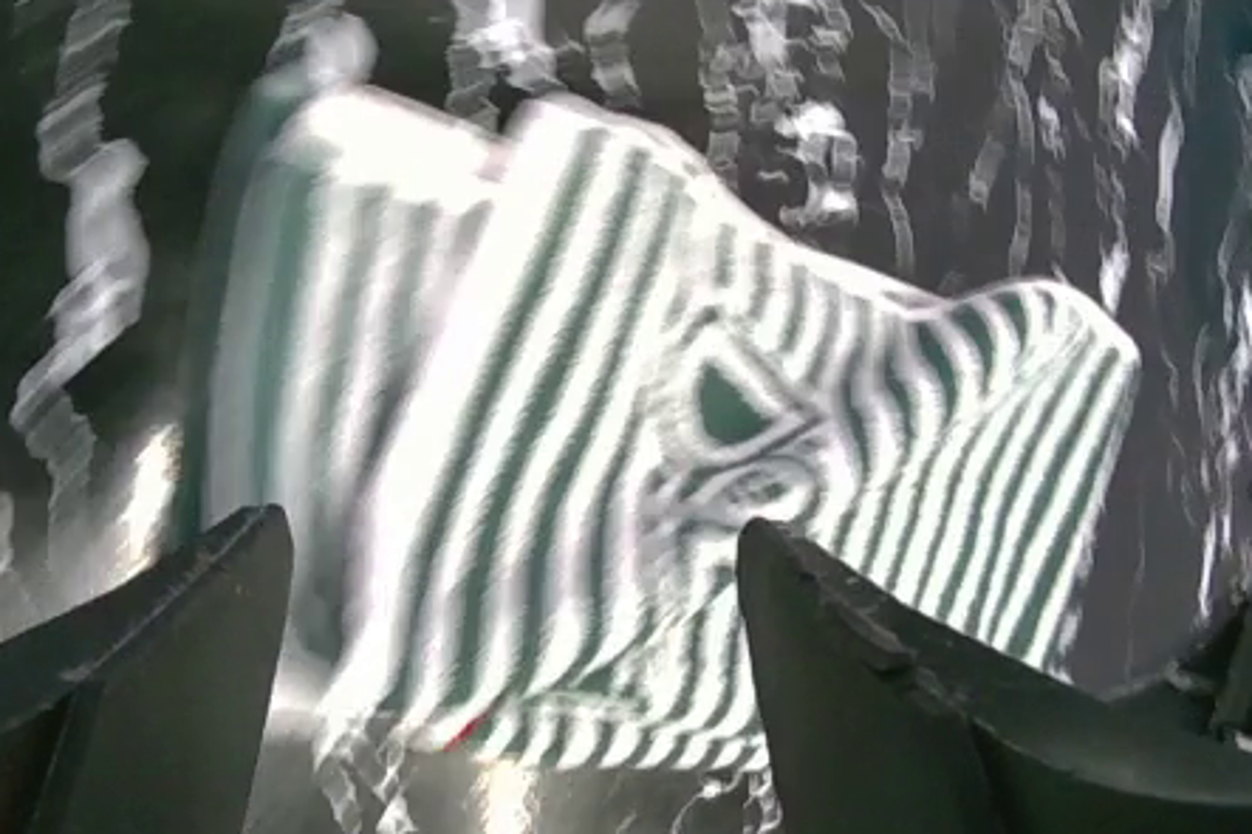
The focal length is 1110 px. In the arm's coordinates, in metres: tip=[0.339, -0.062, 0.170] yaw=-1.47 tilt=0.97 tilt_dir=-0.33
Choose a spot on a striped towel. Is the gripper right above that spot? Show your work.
Striped towel: pixel (527, 368)
Going straight down, the gripper lands at: (197, 463)
Offset right in the picture: about 0.084 m
Offset up in the picture: about 0.025 m
Picture right, in the arm's axes = (cos(yaw), sin(yaw)) = (cos(-1.47), sin(-1.47)) = (0.101, -0.995)
Picture up, in the arm's axes = (-sin(yaw), cos(yaw)) = (0.995, 0.101)
Move = offset right * picture right + offset up * picture up = 0.084 * (0.101, -0.995) + 0.025 * (0.995, 0.101) = (0.033, -0.081) m
New position = tip + move = (0.339, -0.062) + (0.033, -0.081) = (0.372, -0.143) m
Length of the move = sqrt(0.033^2 + (-0.081)^2) = 0.087 m
Lined up (within 0.02 m)? 0.087 >= 0.02, so no
